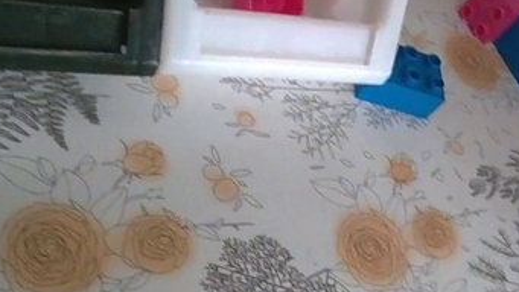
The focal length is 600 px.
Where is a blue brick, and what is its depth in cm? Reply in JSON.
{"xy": [405, 79], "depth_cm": 32.1}
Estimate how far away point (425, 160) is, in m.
0.332
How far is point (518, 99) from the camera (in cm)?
39.1
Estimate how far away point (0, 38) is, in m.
0.219
